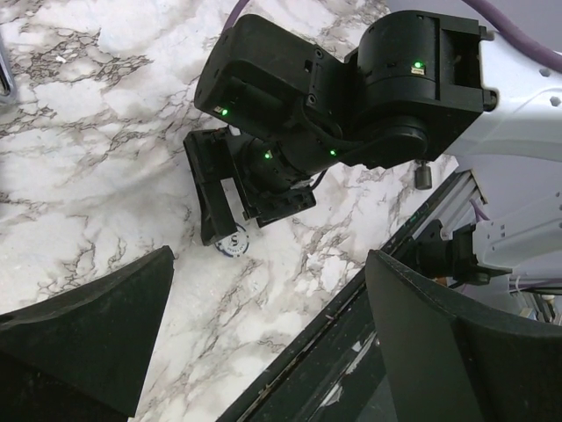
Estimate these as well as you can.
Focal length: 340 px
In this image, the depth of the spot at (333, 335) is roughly 0.479 meters.
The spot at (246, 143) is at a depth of 0.325 meters.
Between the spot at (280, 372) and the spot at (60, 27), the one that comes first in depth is the spot at (60, 27).
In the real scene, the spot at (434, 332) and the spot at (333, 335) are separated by 0.423 meters, point to point.
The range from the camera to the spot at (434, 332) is 0.082 meters.
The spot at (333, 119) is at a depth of 0.218 meters.
